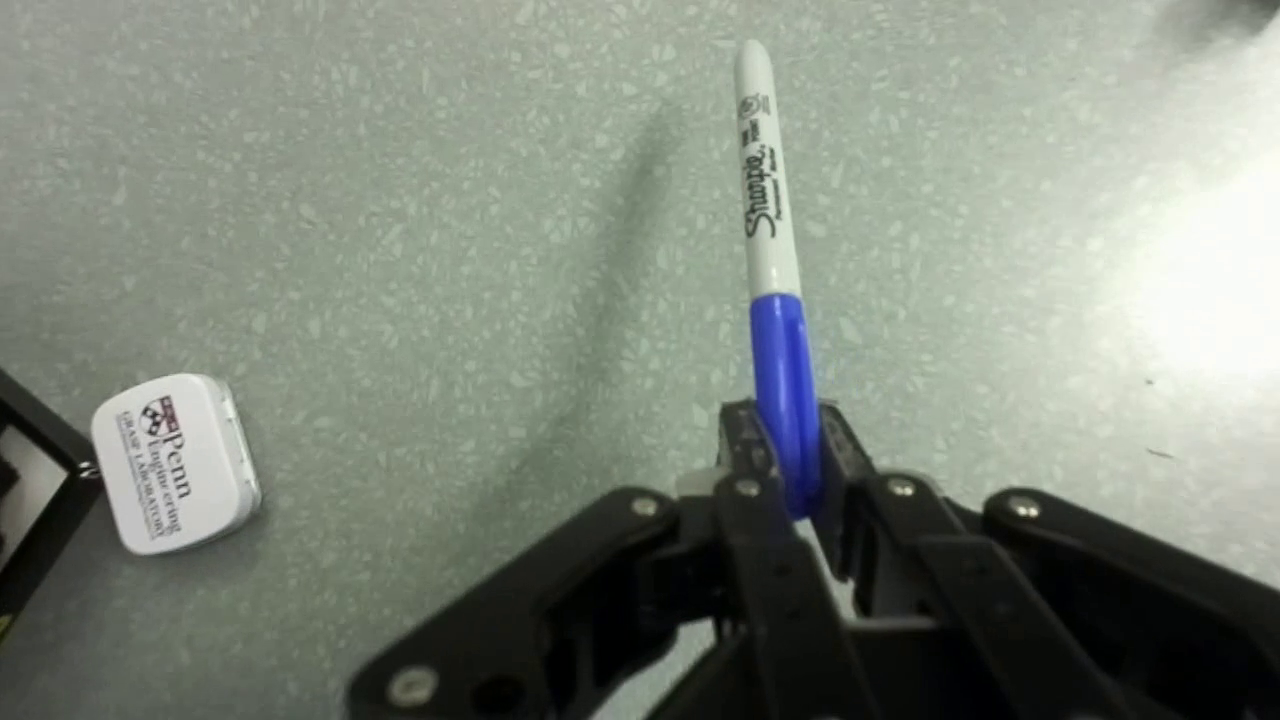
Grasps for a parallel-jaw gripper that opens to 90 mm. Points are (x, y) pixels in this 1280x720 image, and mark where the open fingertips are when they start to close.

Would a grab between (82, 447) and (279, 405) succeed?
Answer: Yes

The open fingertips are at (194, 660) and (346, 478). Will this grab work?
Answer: No

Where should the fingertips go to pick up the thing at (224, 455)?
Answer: [[108, 547], [276, 389]]

